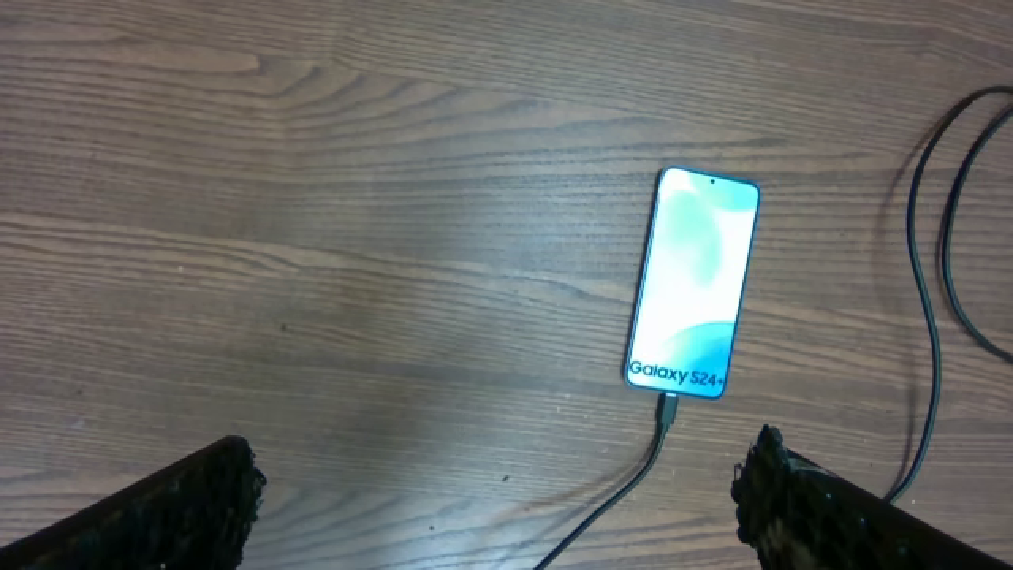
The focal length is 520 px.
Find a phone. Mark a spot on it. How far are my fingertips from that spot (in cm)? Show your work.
Where the fingertips would meet: pixel (502, 467), depth ≈ 9.5 cm
Phone: pixel (705, 203), depth ≈ 36.4 cm
Ahead = object depth - fingertip depth = 36.4 - 9.5 = 26.9 cm
Right of the fingertips ≈ 14.1 cm
Down from the fingertips ≈ -9.2 cm
Distance = √(ahead² + right² + down²) = √(26.9² + 14.1² + (-9.2)²) = 31.7 cm
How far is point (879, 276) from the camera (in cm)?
38.9
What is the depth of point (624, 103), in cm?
36.5
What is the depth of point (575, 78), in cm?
36.1
